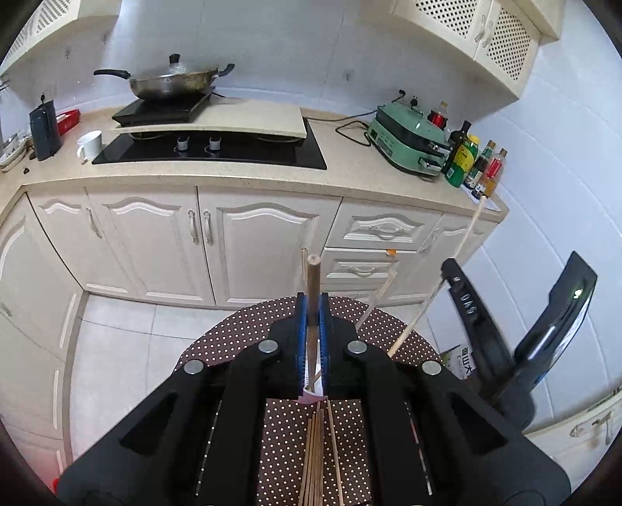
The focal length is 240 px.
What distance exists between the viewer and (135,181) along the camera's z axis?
50.2 cm

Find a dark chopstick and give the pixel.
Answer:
(313,280)

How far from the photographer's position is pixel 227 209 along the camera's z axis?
64.3cm

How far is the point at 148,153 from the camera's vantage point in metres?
0.555

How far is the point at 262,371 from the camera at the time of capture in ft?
0.220

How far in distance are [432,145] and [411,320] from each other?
40.10 inches

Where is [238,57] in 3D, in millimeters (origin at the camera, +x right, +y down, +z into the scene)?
(-309, -766, 754)

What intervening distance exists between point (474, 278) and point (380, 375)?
1255 millimetres

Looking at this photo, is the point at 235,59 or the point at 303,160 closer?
the point at 303,160

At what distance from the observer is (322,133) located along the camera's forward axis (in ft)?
2.886

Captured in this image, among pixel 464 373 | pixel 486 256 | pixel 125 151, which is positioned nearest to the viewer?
pixel 125 151

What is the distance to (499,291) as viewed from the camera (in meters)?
0.848

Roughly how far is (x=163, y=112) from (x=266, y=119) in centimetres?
32.1

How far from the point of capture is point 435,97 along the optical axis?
0.959 m

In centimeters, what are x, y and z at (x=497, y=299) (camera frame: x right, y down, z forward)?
(86.5, 27.6, 85.1)

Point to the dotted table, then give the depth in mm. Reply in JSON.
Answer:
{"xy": [249, 327], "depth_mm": 400}

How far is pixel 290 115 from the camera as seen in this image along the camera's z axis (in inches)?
28.99

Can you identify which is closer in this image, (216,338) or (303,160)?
(216,338)

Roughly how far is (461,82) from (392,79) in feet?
1.382
